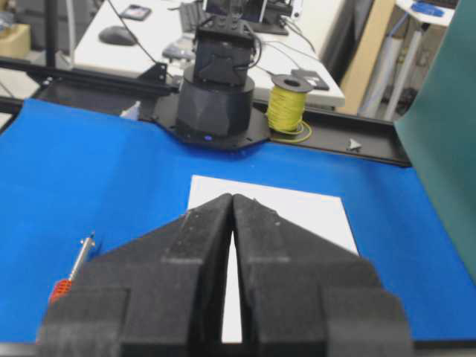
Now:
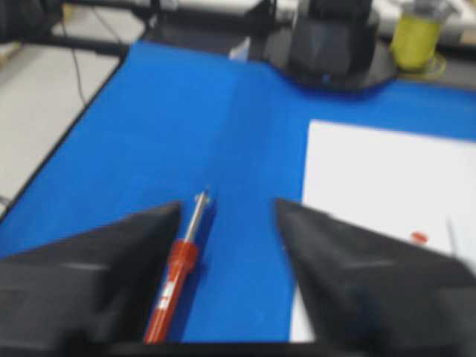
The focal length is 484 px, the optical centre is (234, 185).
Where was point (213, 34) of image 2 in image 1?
[106, 96]
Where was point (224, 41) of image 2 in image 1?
[117, 102]
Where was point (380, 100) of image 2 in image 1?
[255, 159]
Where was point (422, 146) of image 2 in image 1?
[289, 197]
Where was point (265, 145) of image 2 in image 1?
[151, 196]
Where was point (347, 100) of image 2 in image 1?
[227, 158]
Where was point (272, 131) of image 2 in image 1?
[158, 183]
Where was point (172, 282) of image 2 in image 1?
hidden
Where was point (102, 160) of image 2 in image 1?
out of view
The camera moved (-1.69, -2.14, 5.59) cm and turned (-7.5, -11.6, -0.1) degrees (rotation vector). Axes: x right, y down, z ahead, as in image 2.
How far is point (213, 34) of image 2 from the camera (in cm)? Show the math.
Same point in image 1: (106, 96)
Lens distortion: small
Corrected for the turn = (106, 96) rotated by (7.5, 11.6, 0.1) degrees = (205, 32)
Parallax in x = 205 − 213 = -8 px, too small to triangulate
Depth ≈ 80.7 cm
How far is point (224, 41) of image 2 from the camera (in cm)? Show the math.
Same point in image 1: (117, 102)
Lens distortion: small
Corrected for the turn = (117, 102) rotated by (7.5, 11.6, 0.1) degrees = (215, 38)
Parallax in x = 215 − 224 = -9 px, too small to triangulate
Depth ≈ 78.8 cm
